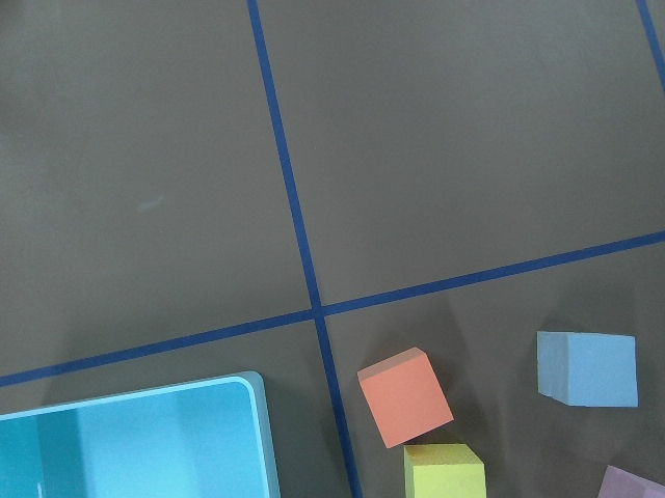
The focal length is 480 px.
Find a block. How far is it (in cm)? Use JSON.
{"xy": [400, 386], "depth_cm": 41.0}
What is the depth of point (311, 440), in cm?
46.4
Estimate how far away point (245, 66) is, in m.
0.499
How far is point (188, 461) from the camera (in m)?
0.461
